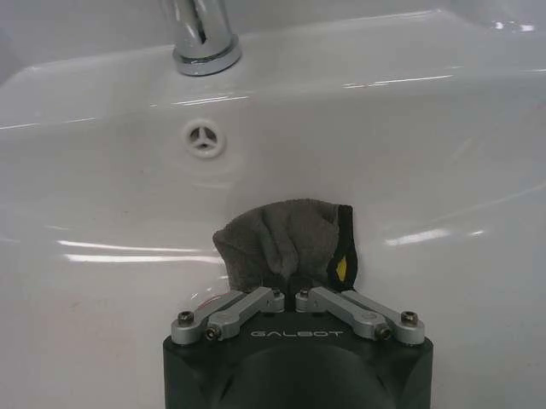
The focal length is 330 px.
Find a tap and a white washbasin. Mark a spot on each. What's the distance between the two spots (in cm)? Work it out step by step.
Tap: at (207, 48), depth ≈ 22.3 cm
White washbasin: at (113, 229), depth ≈ 27.5 cm
Difference across the image ≈ 15.4 cm
Depth difference = 27.5 − 22.3 = 5.2 cm
Total distance = √(difference across the image² + depth difference²) = √(15.4² + 5.2²) = 16.3 cm
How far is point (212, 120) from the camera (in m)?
0.21
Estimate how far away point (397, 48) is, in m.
0.21
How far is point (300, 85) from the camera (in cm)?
21.0
